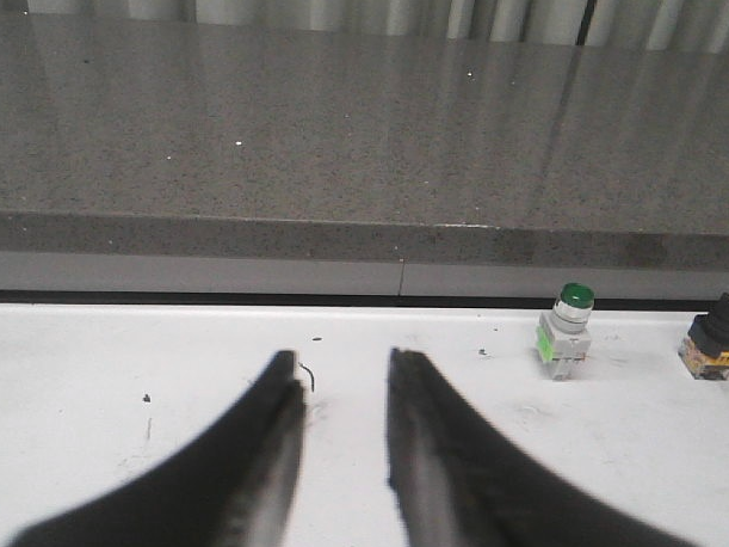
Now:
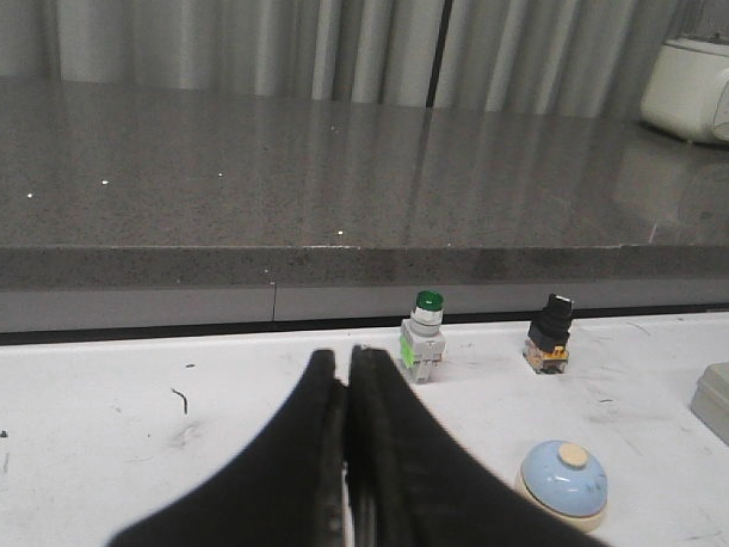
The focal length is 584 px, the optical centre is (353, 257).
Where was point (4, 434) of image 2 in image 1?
[147, 398]
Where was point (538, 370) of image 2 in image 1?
[697, 375]
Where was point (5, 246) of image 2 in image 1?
[148, 215]
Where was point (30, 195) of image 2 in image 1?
[169, 157]
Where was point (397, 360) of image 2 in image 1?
[532, 349]
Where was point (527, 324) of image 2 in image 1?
[689, 319]
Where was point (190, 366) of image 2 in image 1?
[317, 339]
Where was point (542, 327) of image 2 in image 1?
[707, 330]
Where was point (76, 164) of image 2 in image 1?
[212, 121]
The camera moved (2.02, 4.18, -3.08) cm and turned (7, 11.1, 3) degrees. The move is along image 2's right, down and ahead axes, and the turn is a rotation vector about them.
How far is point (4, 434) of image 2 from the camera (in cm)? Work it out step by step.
Match in image 1: (147, 398)
Lens distortion: small
Without the rotation = (147, 398) rotated by (-7, -11.1, -3) degrees = (7, 510)
Shift in y = 510 - 434 = 76 px
Pixels from centre = 510 - 257 = 253 px
Depth = (focal length * move down - pixels from centre * move ahead) / shift = (584 * 4.18 - 253 * (-3.08)) / 76 = (2441.12 - (-779.24)) / 76 = 3220.36 / 76 = 42.4 cm
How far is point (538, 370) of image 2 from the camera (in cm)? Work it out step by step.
Match in image 1: (697, 375)
Lens distortion: small
Without the rotation = (697, 375) rotated by (-7, -11.1, -3) degrees = (573, 423)
Shift in y = 423 - 370 = 53 px
Pixels from centre = 423 - 257 = 166 px
Depth = (focal length * move down - pixels from centre * move ahead) / shift = (584 * 4.18 - 166 * (-3.08)) / 53 = (2441.12 - (-511.28)) / 53 = 2952.4 / 53 = 55.7 cm
